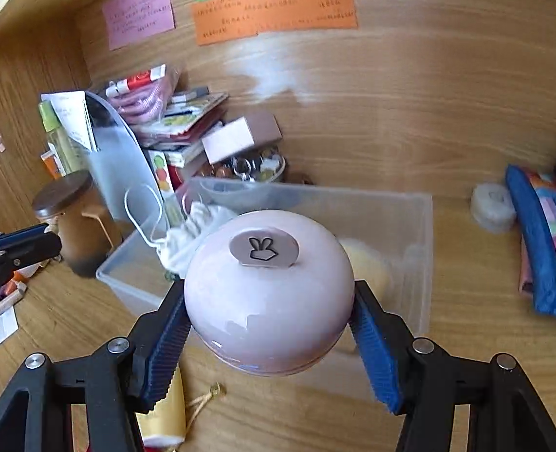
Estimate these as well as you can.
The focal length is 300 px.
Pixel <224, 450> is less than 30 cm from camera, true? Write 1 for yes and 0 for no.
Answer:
1
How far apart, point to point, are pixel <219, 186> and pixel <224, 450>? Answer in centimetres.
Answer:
26.0 cm.
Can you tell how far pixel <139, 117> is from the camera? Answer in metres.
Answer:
0.330 m.
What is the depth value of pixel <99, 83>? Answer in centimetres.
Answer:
43.3 cm.
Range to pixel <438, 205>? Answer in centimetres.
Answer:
34.4 cm.
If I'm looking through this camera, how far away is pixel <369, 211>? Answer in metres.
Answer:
0.268 m.
